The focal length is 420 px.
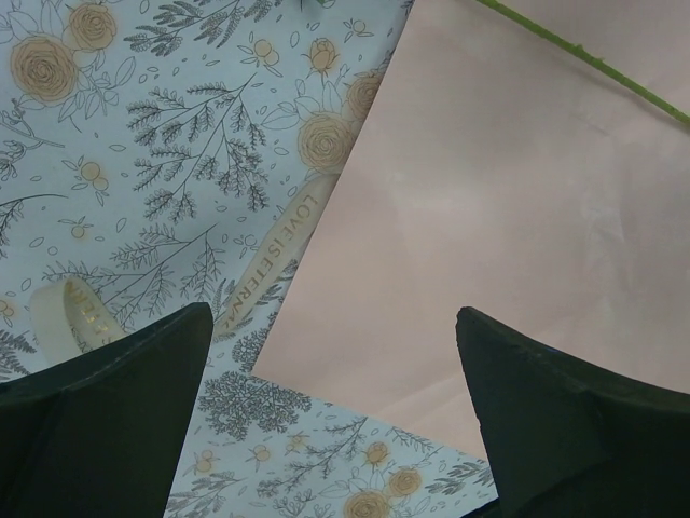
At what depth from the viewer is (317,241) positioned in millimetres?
301

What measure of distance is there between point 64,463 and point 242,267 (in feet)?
0.77

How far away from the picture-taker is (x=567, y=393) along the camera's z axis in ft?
0.26

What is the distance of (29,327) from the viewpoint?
299 mm

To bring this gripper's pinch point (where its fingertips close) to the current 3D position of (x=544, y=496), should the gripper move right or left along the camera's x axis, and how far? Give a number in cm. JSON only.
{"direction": "right", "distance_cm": 4.5}

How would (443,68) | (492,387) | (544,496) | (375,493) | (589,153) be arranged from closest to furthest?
(544,496)
(492,387)
(443,68)
(589,153)
(375,493)

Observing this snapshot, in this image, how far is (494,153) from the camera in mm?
297

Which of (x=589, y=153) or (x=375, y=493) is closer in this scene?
(x=589, y=153)

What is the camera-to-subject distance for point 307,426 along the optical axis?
33.7 cm

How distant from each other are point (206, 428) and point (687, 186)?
41.2 cm

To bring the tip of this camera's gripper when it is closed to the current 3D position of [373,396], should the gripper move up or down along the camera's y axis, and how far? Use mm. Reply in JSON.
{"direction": "down", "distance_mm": 87}

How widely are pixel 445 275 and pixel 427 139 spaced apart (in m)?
0.10

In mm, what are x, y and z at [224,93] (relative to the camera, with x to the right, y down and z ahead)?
(-73, -110, 274)

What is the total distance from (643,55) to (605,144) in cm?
6.3

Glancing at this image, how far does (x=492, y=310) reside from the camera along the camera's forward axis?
0.33 metres

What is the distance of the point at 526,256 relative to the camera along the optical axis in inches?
12.46

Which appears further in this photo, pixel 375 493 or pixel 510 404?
pixel 375 493

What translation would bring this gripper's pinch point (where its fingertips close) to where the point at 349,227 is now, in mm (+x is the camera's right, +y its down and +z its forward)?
(11, -43, 151)

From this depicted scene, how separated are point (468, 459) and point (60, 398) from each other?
14.14 inches

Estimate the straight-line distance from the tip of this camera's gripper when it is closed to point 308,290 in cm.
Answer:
16.0

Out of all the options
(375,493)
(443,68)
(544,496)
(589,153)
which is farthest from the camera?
(375,493)

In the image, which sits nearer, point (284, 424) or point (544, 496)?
point (544, 496)

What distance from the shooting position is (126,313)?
30.2cm

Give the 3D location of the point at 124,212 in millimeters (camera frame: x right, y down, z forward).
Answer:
(-144, -35, 286)

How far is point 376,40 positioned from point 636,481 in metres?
0.28

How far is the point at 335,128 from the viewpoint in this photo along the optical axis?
0.937 ft

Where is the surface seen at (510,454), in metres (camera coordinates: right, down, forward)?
(0.043, 0.047, 0.104)
